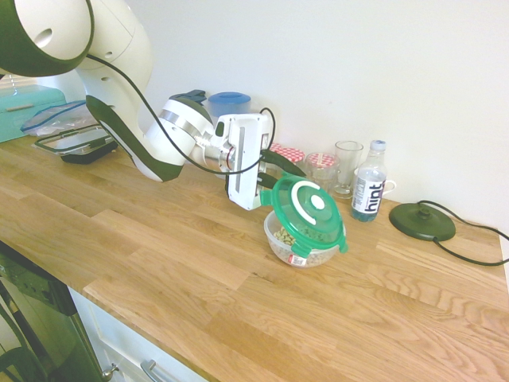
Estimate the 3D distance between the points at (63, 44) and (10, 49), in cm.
4.4
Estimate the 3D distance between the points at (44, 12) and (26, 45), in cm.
3.1
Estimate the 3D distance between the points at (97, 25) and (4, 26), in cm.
15.3
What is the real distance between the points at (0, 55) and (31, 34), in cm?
2.9
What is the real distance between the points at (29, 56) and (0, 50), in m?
0.019
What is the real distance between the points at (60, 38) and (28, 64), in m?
0.035
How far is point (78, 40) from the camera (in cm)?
36.0
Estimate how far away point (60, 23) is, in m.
0.263
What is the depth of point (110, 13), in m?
0.375
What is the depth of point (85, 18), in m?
0.350
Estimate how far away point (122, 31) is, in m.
0.395
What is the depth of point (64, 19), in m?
0.266
